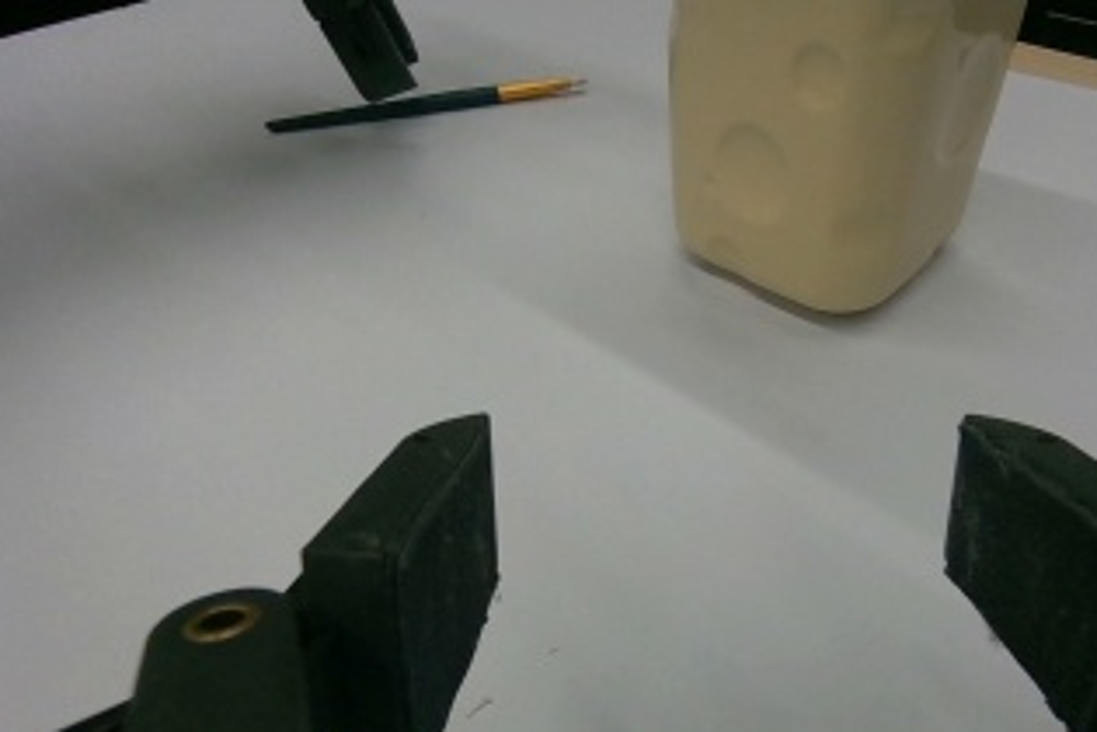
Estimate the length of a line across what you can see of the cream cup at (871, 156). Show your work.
True size ≈ 9.7 cm
Edges: (673, 156), (980, 156)
Size in pixels = 980 − 673 = 307 px
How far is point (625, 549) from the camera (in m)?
0.186
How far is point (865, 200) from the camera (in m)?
0.206
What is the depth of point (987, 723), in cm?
15.3
